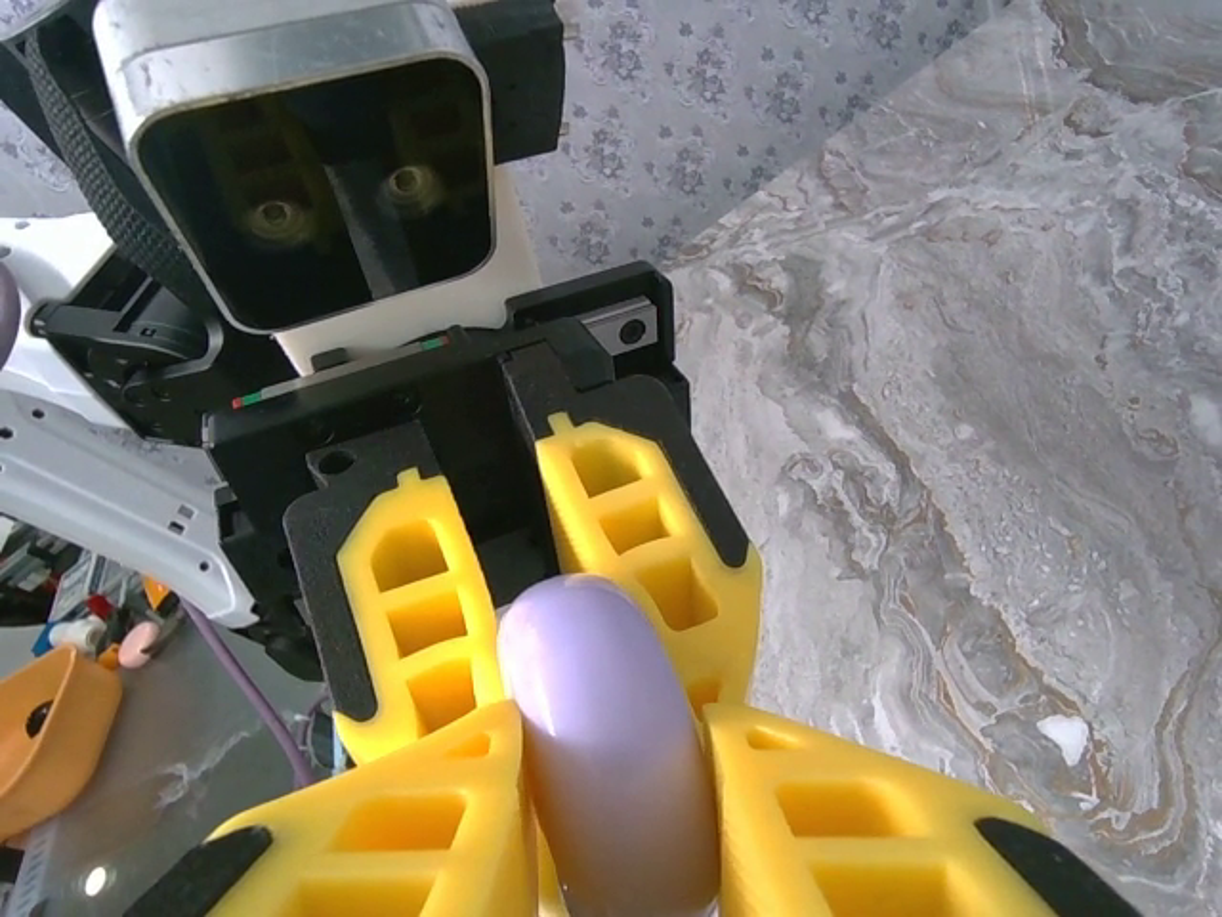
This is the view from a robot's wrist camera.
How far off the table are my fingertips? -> 303 millimetres
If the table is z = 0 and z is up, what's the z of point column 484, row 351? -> 318 millimetres
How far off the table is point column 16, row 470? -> 285 millimetres
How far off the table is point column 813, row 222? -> 0 millimetres
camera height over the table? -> 385 millimetres
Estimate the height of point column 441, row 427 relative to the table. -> 312 millimetres
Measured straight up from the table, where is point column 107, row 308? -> 340 millimetres
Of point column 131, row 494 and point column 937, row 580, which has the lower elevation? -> point column 937, row 580
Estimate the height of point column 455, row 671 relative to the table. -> 310 millimetres
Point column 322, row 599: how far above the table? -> 323 millimetres
